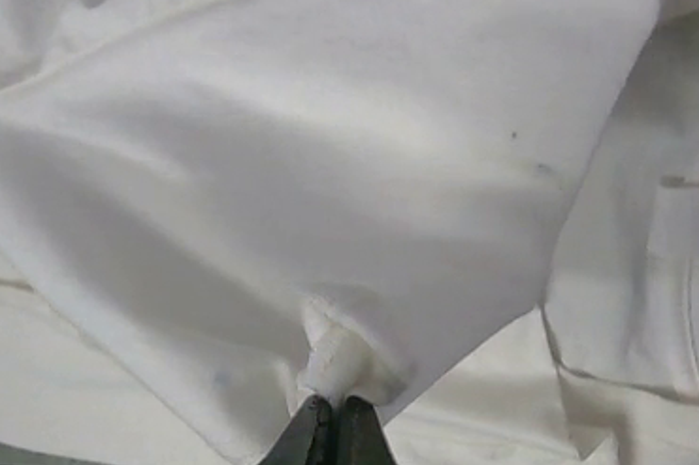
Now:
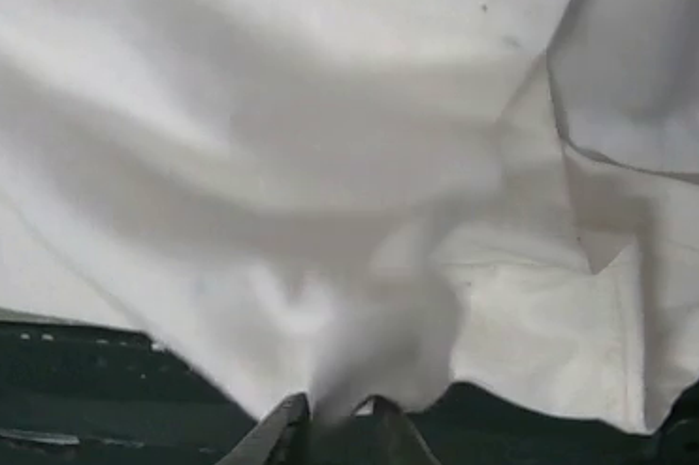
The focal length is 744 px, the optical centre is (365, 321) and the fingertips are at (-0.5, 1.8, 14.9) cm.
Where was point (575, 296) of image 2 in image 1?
out of view
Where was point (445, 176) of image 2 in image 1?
[473, 389]
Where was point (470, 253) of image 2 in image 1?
[492, 437]
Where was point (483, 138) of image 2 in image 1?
[499, 362]
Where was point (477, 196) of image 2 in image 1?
[496, 402]
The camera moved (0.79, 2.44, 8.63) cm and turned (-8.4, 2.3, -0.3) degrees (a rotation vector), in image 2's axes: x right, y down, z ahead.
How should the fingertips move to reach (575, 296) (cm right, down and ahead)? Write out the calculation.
Match in image 1: out of view, so can't triangulate
Depth ≈ 23.9 cm
Right of the camera = (x − centre x) × depth / focal length = (575 − 365) × 23.9 / 744 = 6.7 cm
Down from the camera = (y − centre y) × depth / focal length = (296 − 321) × 23.9 / 744 = -0.8 cm
From the fingertips = (right, down, depth) − fingertips = (6.7, -0.8, 23.9) − (-0.5, 1.8, 14.9) = (7.2, -2.6, 9.0) cm
Is that point where the fingertips would close? no
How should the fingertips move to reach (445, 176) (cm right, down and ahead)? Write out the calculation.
Match in image 1: (473, 389)
Lens distortion: small
Without the rotation = (473, 389) rotated by (8.4, -2.3, 0.3) degrees = (442, 280)
Parallax in y = 280 − 176 = 104 px
Pixels from centre = 280 − 321 = -41 px
Depth = (focal length × move down − pixels from centre × move ahead) / parallax = (744 × 2.44 − (-41) × 8.63) / 104 = (1815.36 − (-353.83)) / 104 = 2169.19 / 104 = 20.9 cm
Right of the camera = (x − centre x) × depth / focal length = (445 − 365) × 20.9 / 744 = 2.2 cm
Down from the camera = (y − centre y) × depth / focal length = (176 − 321) × 20.9 / 744 = -4.1 cm
From the fingertips = (right, down, depth) − fingertips = (2.2, -4.1, 20.9) − (-0.5, 1.8, 14.9) = (2.7, -5.9, 6.0) cm
Is that point where the fingertips would close? no
